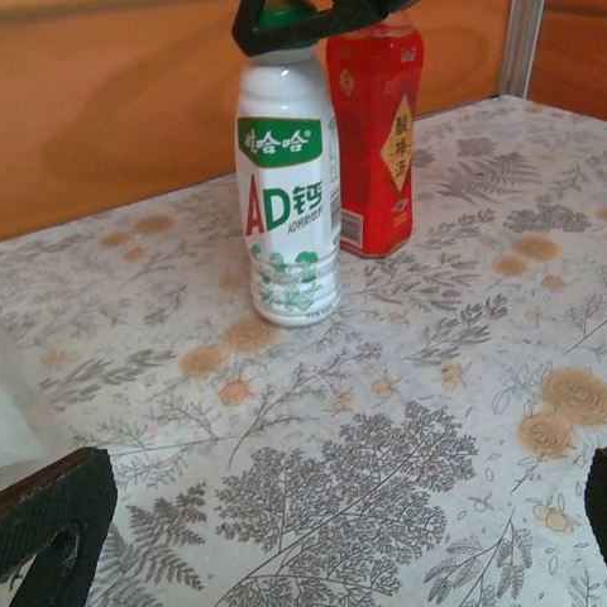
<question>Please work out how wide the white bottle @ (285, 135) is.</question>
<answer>Edge to edge, the white bottle @ (285, 135) spans 6.2 cm.</answer>
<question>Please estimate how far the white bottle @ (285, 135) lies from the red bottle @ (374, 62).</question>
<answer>From the white bottle @ (285, 135) to the red bottle @ (374, 62) it is 10.5 cm.</answer>
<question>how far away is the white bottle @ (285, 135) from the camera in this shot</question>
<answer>The distance between the lens and the white bottle @ (285, 135) is 26.9 cm.</answer>
